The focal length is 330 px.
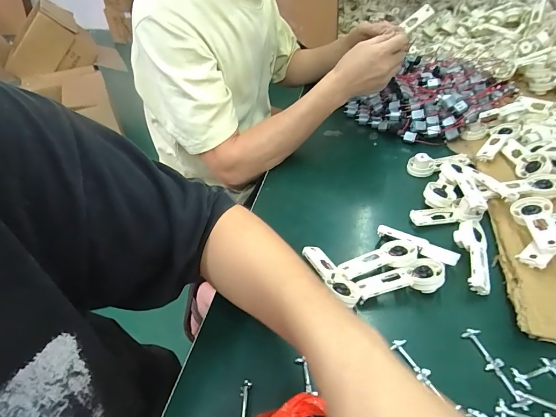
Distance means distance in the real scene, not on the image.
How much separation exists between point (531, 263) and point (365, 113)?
41.0 cm

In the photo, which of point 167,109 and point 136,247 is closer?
point 136,247

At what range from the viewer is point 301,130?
0.557 meters

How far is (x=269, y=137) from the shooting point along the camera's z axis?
1.762 ft

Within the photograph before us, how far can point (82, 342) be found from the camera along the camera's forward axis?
0.801 feet

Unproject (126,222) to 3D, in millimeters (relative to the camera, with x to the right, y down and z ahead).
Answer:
(-118, 10, 255)

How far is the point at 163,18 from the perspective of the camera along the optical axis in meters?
0.472

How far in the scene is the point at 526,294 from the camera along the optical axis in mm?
350

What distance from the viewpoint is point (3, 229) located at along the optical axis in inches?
7.24

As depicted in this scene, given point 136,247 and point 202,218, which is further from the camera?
point 202,218

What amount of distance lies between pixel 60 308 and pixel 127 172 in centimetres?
11.0

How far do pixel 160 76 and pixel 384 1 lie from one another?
0.807 meters

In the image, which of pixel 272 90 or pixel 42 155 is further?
pixel 272 90

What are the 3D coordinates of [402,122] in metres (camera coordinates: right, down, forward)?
(0.225, -0.157, 0.614)

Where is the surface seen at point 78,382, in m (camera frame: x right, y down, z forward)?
(-0.152, 0.132, 0.248)

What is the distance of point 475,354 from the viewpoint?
0.322 metres

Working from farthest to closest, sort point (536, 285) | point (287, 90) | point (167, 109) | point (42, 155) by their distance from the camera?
point (287, 90) → point (167, 109) → point (536, 285) → point (42, 155)

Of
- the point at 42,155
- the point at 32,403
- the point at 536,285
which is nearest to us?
the point at 42,155

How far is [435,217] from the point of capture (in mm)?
454

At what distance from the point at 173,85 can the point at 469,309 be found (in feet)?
1.601

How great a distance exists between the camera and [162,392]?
401 mm

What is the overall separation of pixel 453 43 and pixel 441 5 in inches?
9.22

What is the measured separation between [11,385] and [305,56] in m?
0.790
